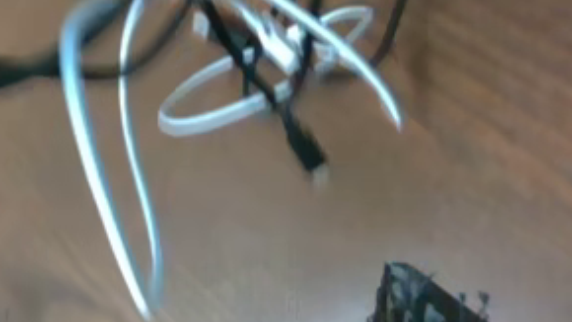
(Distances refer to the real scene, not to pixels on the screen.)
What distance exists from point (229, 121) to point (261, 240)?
71 millimetres

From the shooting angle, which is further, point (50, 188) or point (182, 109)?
point (50, 188)

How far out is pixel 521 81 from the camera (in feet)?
1.058

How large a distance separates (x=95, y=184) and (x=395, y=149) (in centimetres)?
18.8

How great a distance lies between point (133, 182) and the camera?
0.402 m

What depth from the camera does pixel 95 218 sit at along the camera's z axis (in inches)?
16.15

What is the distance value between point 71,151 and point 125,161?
0.047m

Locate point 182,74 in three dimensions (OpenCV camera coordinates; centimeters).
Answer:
(-6.6, -5.5, 39.8)

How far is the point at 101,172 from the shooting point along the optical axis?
0.401 meters

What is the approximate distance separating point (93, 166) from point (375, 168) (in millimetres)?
179

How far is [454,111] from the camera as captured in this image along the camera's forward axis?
333mm

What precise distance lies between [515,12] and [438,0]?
0.037 meters

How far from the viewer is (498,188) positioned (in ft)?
1.053

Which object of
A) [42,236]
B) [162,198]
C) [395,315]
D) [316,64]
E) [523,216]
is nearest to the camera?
[395,315]

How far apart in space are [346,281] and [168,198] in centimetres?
11.8

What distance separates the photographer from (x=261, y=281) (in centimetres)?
36.1

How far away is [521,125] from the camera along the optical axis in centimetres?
32.0

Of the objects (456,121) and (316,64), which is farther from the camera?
(316,64)

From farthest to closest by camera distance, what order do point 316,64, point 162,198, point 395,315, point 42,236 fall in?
point 42,236, point 162,198, point 316,64, point 395,315

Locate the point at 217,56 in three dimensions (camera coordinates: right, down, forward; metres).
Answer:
(-0.042, -0.064, 0.388)

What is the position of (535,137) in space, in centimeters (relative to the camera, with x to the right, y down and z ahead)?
(11.2, -1.2, 31.8)

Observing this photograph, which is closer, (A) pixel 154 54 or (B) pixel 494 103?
(B) pixel 494 103

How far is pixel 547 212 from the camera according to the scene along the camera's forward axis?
1.025 ft
